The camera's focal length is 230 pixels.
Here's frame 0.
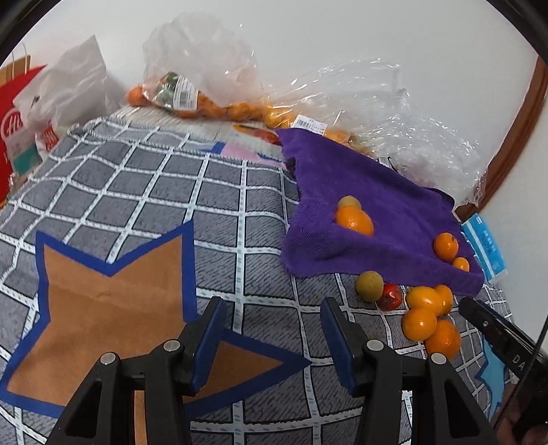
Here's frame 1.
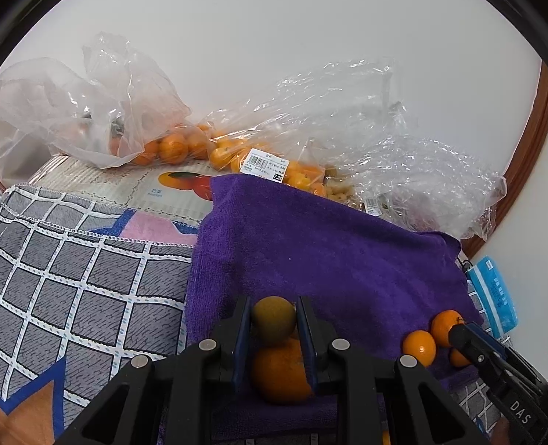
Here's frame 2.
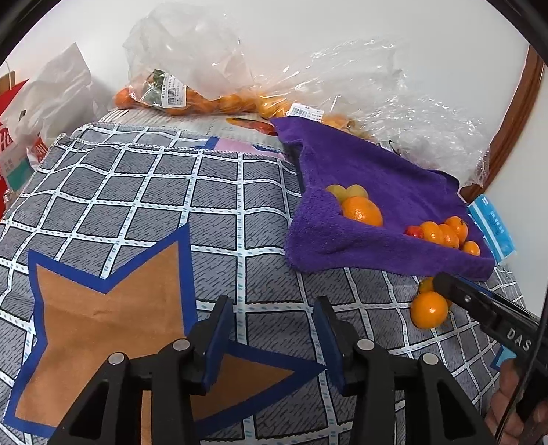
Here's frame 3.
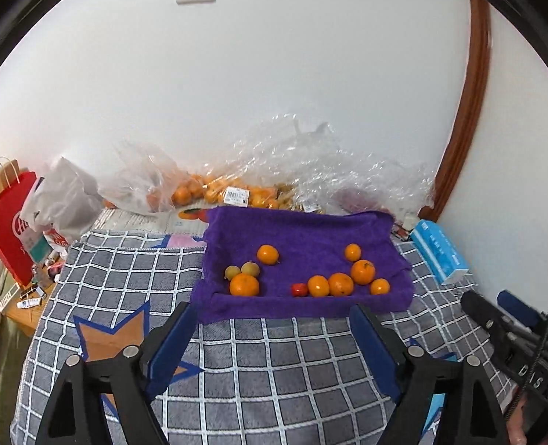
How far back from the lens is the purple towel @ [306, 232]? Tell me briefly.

Roughly 447 mm from the viewpoint.

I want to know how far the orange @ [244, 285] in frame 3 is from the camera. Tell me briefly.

284 mm or so.

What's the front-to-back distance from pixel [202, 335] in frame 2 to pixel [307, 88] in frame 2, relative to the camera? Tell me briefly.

Close to 257 mm.

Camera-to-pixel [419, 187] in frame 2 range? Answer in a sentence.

Pixel [419, 187] in frame 2 sits about 343 mm away.

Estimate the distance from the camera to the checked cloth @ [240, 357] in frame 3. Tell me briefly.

Approximately 227 mm.

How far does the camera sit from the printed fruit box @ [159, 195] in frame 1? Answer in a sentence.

It's about 209 mm away.

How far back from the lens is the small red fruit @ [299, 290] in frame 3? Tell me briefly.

Somewhere near 307 mm.

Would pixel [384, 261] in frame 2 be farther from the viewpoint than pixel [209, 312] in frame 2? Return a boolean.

true

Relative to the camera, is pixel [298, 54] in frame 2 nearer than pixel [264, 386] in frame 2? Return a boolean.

false

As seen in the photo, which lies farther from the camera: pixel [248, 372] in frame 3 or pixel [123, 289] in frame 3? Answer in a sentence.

That's pixel [123, 289] in frame 3.

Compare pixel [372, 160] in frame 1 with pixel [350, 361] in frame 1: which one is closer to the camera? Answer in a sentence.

It's pixel [350, 361] in frame 1.

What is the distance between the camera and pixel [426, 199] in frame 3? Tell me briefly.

Around 516 mm.

